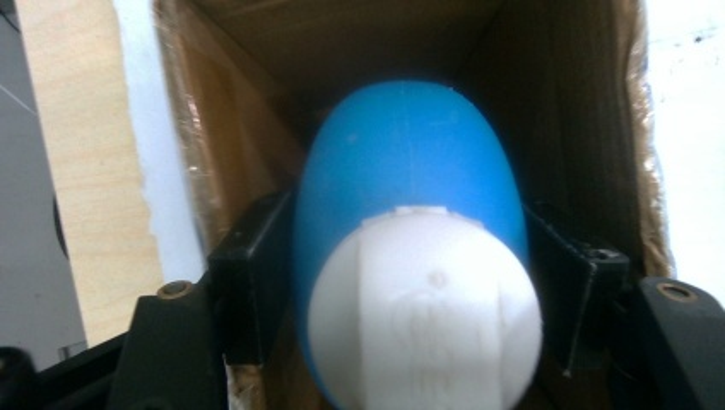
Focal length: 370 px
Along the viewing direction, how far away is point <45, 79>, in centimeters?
27.5
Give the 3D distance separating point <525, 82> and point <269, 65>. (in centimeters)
8.8
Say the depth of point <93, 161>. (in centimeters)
27.3
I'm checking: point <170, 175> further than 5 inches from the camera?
yes
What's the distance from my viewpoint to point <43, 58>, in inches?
10.8
